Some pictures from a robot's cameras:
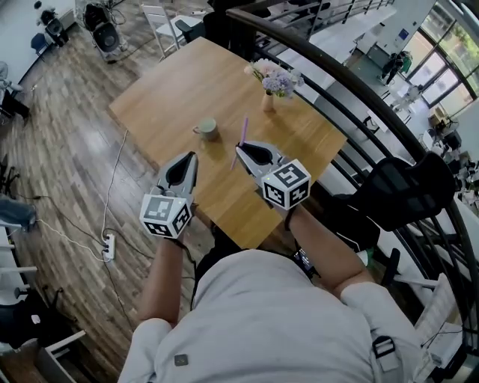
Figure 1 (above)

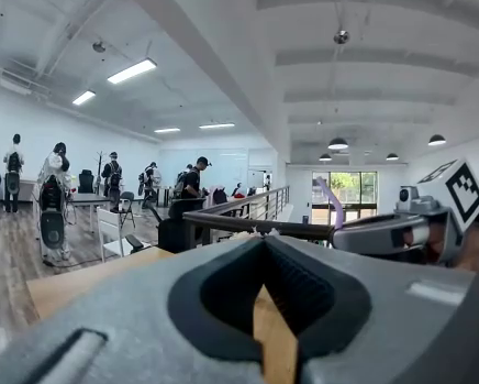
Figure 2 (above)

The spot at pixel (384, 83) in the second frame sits 2.73 metres from the camera.
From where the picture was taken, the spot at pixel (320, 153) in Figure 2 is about 5.84 metres away.
